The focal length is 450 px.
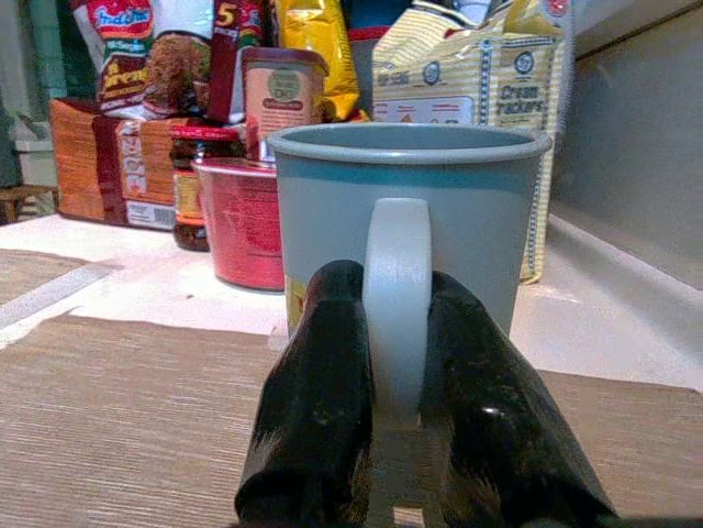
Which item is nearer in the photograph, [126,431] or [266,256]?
[126,431]

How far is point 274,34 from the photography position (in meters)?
0.41

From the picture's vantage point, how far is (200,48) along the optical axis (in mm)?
391

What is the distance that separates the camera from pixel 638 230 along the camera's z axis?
314mm

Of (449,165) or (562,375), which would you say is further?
(562,375)

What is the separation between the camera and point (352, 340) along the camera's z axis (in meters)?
0.07

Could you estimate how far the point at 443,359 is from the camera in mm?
66

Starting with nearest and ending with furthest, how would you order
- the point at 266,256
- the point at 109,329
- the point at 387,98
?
the point at 109,329, the point at 266,256, the point at 387,98

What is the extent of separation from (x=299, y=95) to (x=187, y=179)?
5.28 inches

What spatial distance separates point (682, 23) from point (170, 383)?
0.36 m

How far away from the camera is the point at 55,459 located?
0.14m

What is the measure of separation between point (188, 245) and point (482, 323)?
1.183 ft

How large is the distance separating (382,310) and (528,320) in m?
0.23

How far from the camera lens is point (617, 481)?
14.7 centimetres

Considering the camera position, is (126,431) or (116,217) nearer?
(126,431)

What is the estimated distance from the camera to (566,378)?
208mm

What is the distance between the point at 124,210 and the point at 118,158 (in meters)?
0.05

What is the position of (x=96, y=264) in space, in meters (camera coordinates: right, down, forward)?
(-0.194, 0.004, 0.337)

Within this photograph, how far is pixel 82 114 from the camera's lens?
0.43 metres

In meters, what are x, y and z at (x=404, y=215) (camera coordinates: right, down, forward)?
(0.011, -0.009, 0.095)

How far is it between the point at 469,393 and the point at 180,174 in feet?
1.21

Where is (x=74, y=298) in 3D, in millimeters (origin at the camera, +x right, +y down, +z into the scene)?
(-170, 24, 272)

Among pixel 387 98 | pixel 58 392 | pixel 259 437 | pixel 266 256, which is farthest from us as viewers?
pixel 387 98
